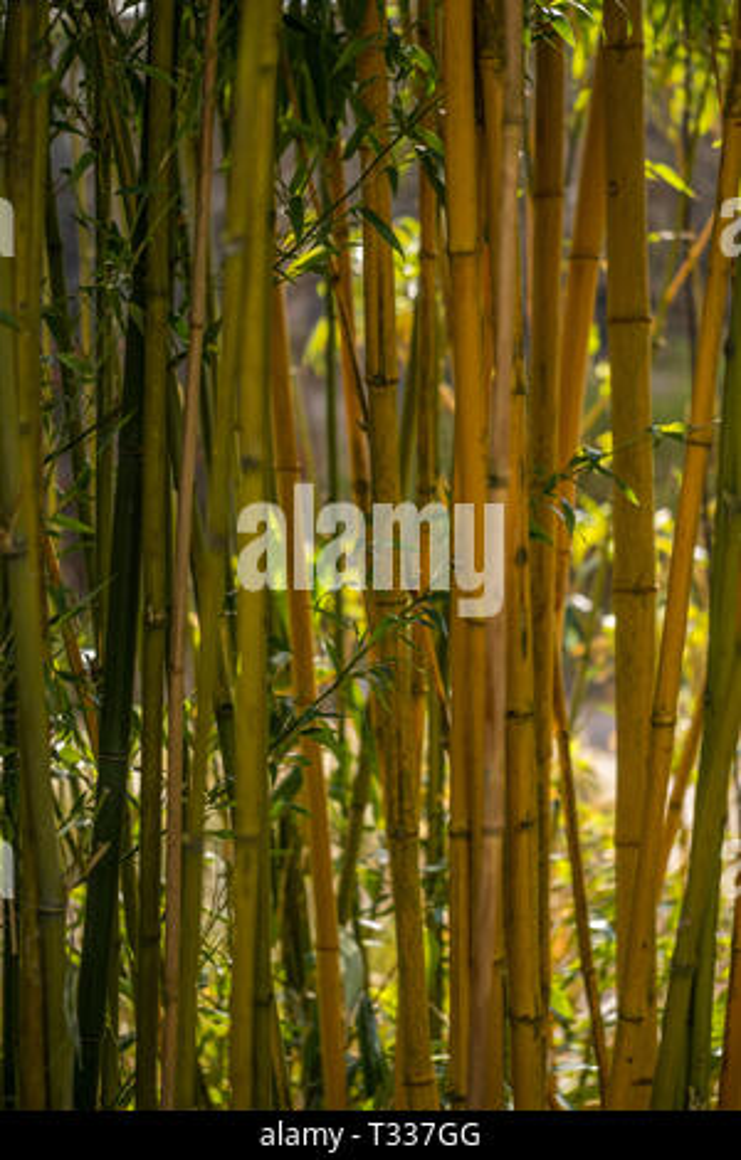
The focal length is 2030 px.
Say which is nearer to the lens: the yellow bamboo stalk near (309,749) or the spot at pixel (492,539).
The spot at pixel (492,539).
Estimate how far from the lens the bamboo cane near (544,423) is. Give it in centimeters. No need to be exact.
Approx. 240 centimeters.
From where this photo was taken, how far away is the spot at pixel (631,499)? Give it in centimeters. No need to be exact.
Approx. 231 centimeters.
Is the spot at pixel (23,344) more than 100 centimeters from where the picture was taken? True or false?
True.
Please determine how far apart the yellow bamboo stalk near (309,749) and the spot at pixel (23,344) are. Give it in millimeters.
Approx. 708 millimeters.
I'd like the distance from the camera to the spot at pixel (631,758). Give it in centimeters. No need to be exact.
Approx. 238 centimeters.
